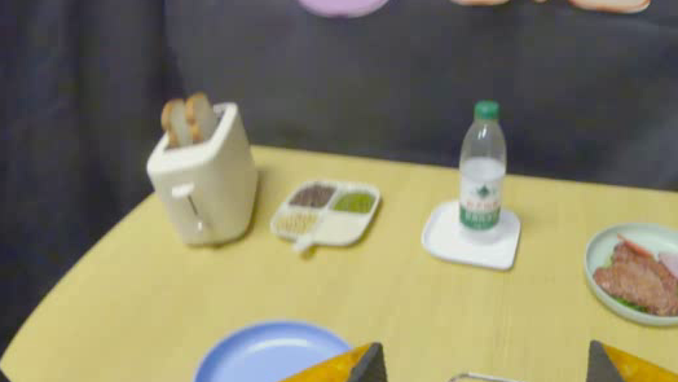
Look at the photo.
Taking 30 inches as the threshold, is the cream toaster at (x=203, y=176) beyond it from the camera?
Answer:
No.
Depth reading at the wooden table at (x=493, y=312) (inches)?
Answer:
Around 18.4 inches.
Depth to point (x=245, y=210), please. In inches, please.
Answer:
Around 27.6 inches.
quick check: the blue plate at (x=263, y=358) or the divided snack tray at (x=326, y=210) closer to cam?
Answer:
The blue plate.
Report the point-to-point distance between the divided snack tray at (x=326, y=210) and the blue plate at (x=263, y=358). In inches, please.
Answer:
Around 12.3 inches.
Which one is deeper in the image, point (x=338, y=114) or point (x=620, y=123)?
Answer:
Point (x=338, y=114).
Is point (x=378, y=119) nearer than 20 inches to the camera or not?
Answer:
No.
